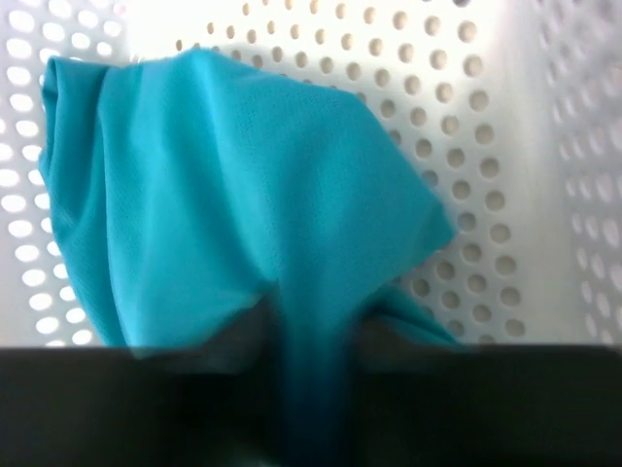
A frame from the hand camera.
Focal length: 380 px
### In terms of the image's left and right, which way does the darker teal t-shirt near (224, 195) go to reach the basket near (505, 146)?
Right

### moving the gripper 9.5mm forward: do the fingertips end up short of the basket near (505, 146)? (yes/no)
Yes

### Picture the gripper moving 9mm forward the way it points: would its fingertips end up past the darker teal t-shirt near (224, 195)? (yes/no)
No

